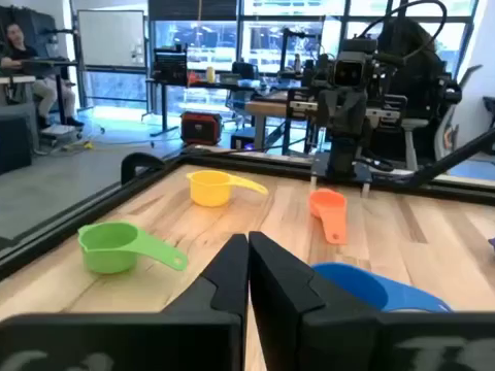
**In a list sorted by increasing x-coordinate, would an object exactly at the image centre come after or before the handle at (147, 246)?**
after

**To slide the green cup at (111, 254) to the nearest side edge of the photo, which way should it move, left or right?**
left

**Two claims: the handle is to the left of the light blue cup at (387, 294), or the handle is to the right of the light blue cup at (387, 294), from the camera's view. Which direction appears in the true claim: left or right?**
left

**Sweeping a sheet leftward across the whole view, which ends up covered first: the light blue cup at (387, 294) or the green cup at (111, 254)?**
the light blue cup

